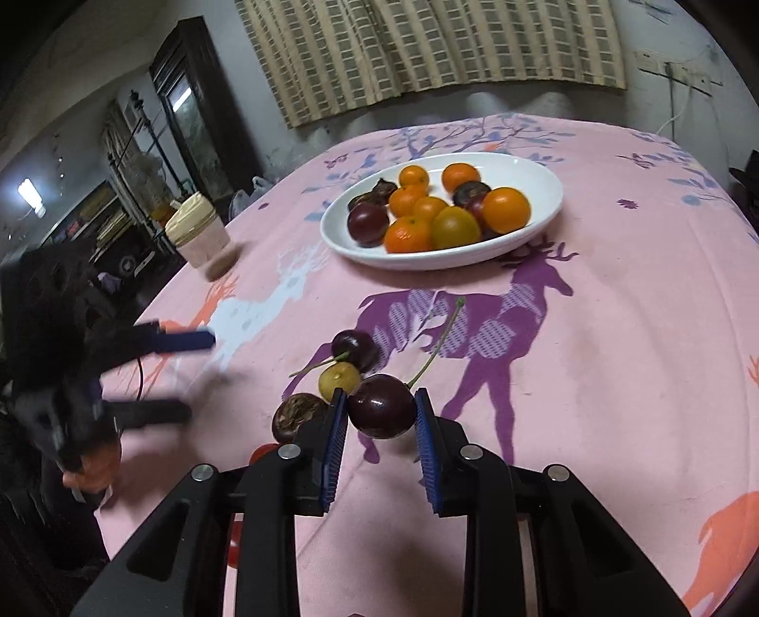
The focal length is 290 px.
Would a person carrying the dark cherry at <367, 219> over to the white plate at <539, 182> have to move it toward the right or the left side of the photo? Right.
Down or up: in the picture, where is the dark fruit at <380, 407> compared with the white plate at <539, 182>? Down.
If the fingers spread to 0.65 inches, is the dark fruit at <380, 407> narrow enough for them? No.
What is the depth of the dark fruit at <380, 407> relative to the white plate at <539, 182>, as seen from the camera: farther or closer? Closer.
Horizontally in the photo, is the path from the white plate at <539, 182> to the dark fruit at <380, 407> to the right or to the left? Left.
Quick one: in the image, is the dark fruit at <380, 407> down or up from the dark cherry at <367, 219>? Down.
